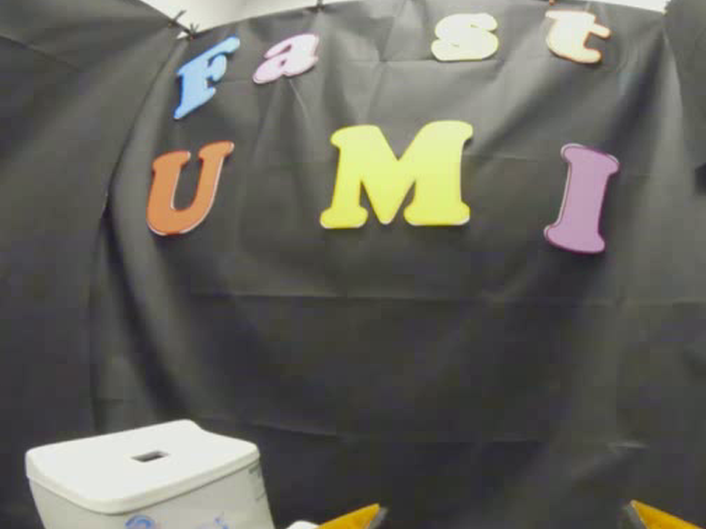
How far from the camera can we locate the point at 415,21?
1224 millimetres

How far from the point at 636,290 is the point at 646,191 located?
0.288 meters

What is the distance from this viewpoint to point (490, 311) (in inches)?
41.14

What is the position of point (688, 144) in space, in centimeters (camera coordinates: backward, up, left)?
(-81.5, 37.0, -73.8)

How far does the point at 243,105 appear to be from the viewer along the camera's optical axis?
1.392 meters

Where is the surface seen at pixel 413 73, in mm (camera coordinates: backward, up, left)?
(-1187, 631, -120)

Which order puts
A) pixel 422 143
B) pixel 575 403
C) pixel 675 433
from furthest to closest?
pixel 422 143 → pixel 575 403 → pixel 675 433

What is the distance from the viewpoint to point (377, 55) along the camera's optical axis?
1.240m

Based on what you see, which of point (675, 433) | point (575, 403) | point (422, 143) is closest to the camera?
point (675, 433)

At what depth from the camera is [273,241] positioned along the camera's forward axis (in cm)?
127.9

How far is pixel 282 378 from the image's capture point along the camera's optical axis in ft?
4.056

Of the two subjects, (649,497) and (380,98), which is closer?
(649,497)

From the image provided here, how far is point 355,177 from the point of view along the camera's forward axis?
1.199m

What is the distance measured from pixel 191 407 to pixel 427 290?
897 millimetres

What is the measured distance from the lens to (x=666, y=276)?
32.87 inches

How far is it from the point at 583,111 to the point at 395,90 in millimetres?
514

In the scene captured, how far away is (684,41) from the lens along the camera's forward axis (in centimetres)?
77.9

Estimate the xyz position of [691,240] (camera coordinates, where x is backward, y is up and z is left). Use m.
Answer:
(-0.795, 0.093, -0.728)

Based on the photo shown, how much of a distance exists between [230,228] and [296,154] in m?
0.310

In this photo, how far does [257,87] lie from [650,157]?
1.215 m

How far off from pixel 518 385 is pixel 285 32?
4.988ft

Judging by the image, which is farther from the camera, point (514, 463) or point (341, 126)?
point (341, 126)

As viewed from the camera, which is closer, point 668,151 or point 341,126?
point 668,151
